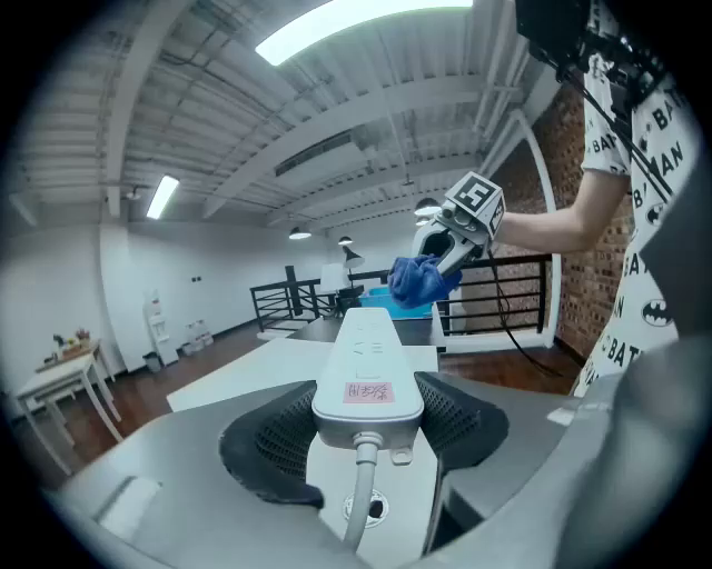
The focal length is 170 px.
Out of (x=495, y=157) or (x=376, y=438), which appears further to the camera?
(x=495, y=157)

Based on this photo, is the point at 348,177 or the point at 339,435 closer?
the point at 339,435

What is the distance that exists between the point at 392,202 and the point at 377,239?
4.012 ft

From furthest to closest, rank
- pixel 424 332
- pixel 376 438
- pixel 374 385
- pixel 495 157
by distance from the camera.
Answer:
pixel 495 157 → pixel 424 332 → pixel 374 385 → pixel 376 438

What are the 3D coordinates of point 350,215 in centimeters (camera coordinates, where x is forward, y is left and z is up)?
(505.6, 29.9, 228.1)

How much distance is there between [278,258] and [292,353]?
4873mm

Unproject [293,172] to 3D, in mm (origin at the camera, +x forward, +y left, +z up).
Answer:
(2238, 1060, 1803)

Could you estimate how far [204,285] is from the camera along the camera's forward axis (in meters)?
2.849

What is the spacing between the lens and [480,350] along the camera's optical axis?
1.583 metres

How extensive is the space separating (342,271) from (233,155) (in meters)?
2.571

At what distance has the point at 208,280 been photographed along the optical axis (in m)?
2.950

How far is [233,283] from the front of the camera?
138.05 inches

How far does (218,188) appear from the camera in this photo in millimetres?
2263

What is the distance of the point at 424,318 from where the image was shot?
84.3 centimetres

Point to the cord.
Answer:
[359,489]

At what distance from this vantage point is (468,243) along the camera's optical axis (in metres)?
0.237

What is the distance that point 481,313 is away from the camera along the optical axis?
64.37 inches

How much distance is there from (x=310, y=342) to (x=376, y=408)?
75.7 cm
